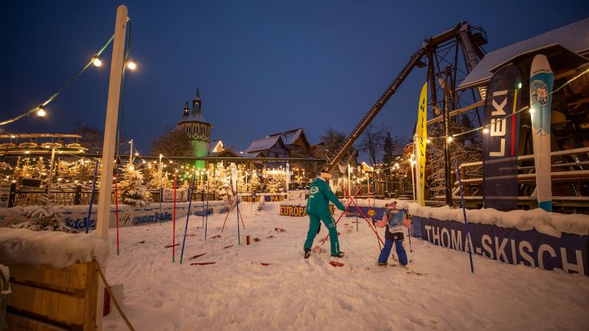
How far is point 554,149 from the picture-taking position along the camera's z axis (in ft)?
24.7

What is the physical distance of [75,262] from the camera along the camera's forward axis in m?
2.22

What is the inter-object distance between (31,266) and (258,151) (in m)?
38.2

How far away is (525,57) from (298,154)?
33.5 m

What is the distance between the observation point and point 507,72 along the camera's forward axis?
6.37 m

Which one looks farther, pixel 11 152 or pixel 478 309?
pixel 11 152

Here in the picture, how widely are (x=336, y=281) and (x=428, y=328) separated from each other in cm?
174

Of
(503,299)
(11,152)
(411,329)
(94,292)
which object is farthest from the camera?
(11,152)

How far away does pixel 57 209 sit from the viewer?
1010cm

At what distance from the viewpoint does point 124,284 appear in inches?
174

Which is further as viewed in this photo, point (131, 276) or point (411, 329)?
point (131, 276)

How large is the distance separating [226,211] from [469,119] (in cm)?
2262

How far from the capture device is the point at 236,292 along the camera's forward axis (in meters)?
3.92

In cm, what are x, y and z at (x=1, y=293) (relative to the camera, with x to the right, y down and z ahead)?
(-247, 108, 201)

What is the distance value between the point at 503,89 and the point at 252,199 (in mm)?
17237

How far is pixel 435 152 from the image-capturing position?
43.4ft

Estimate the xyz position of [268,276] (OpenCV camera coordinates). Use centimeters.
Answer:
(-51, 217, 465)

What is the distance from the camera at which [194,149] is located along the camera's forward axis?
4497cm

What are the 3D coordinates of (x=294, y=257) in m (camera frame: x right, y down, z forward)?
(-0.01, 2.29, 5.91)

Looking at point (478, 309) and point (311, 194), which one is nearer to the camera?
point (478, 309)

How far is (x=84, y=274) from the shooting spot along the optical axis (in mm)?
2189

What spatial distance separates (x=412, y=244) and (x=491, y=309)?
4.13 m

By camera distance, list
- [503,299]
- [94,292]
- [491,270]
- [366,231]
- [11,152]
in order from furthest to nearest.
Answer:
[11,152]
[366,231]
[491,270]
[503,299]
[94,292]
